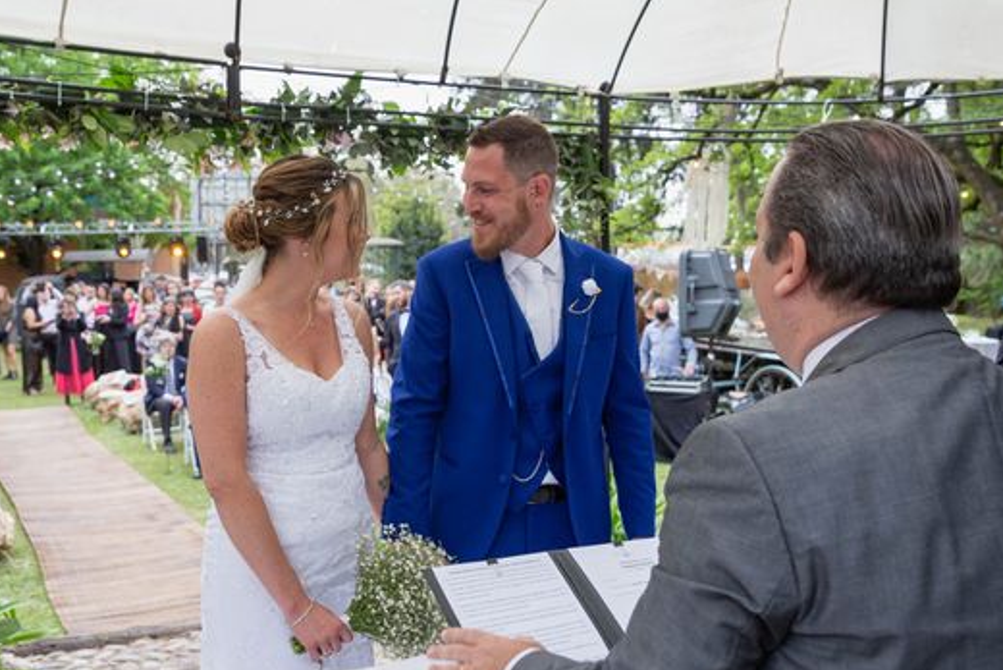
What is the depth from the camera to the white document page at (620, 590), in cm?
181.1
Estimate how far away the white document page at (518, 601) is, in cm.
164.2
